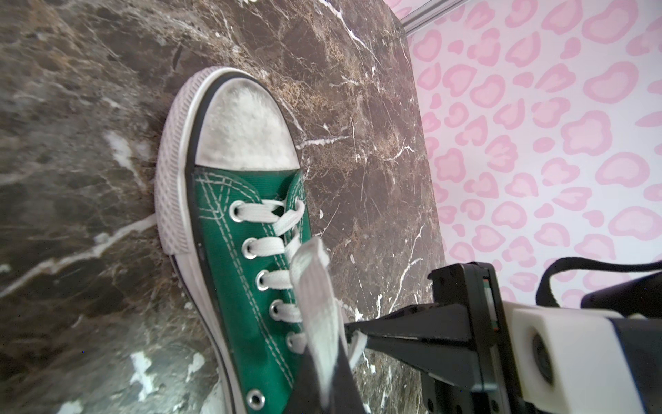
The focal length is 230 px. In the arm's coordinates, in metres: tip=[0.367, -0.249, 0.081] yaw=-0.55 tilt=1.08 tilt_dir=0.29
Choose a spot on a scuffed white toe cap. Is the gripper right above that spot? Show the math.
Scuffed white toe cap: at (244, 141)
Where the gripper would land: (265, 329)
Offset right in the picture ≈ -0.023 m
Offset up in the picture ≈ 0.083 m
Picture right, in the arm's axes = (cos(yaw), sin(yaw)) = (cos(-0.55), sin(-0.55)) = (0.853, -0.523)
Picture up, in the arm's axes = (-sin(yaw), cos(yaw)) = (0.523, 0.853)
Move = offset right × picture right + offset up × picture up = -0.023 × (0.853, -0.523) + 0.083 × (0.523, 0.853) = (0.024, 0.083) m
Target = tip + move = (0.367, -0.249) + (0.024, 0.083) = (0.391, -0.166) m
Distance to move = √(0.024² + 0.083²) = 0.086 m
Lined up (within 0.02 m)? 0.086 ≥ 0.02, so no
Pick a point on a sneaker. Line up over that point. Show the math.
Sneaker: at (231, 194)
Where the gripper would land: (265, 329)
Offset right in the picture ≈ -0.026 m
Offset up in the picture ≈ 0.058 m
Picture right, in the arm's axes = (cos(yaw), sin(yaw)) = (cos(-0.55), sin(-0.55)) = (0.853, -0.523)
Picture up, in the arm's axes = (-sin(yaw), cos(yaw)) = (0.523, 0.853)
Move = offset right × picture right + offset up × picture up = -0.026 × (0.853, -0.523) + 0.058 × (0.523, 0.853) = (0.008, 0.063) m
Target = tip + move = (0.367, -0.249) + (0.008, 0.063) = (0.375, -0.186) m
Distance to move = √(0.008² + 0.063²) = 0.064 m
Lined up before moving (within 0.02 m)? 0.064 ≥ 0.02, so no
